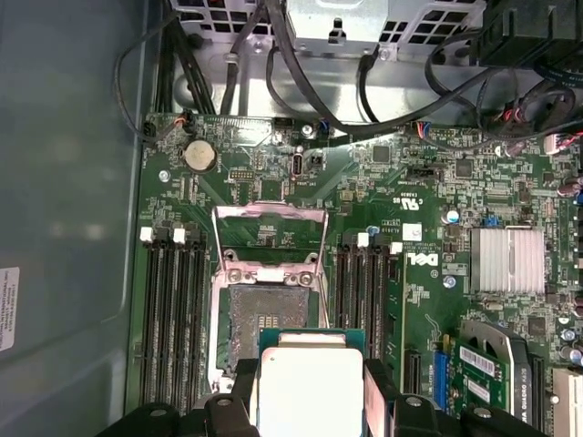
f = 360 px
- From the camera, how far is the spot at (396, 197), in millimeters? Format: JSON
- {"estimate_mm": 246}
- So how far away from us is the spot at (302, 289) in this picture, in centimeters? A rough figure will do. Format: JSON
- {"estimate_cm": 24}
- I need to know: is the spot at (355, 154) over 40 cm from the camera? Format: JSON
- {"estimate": false}
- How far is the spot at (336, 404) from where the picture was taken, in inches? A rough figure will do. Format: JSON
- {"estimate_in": 6}
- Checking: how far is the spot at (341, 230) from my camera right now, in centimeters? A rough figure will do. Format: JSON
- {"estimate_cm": 24}
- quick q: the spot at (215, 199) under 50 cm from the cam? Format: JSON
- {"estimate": true}
